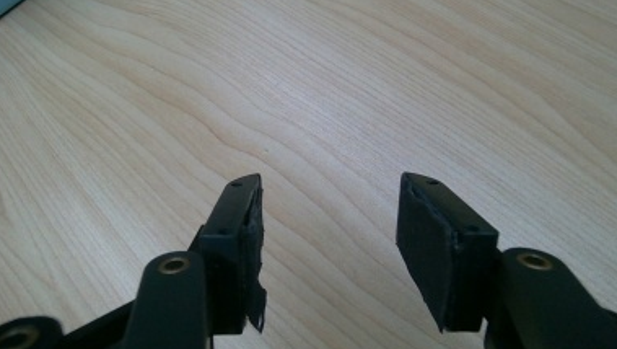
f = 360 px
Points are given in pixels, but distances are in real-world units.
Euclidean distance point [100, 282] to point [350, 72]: 16.8 centimetres
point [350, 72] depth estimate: 20.1 centimetres
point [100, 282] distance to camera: 16.4 centimetres
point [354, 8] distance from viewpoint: 21.8 centimetres
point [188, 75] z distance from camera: 20.7 centimetres
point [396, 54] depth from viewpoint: 20.3 centimetres
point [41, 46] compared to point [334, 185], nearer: Point [334, 185]
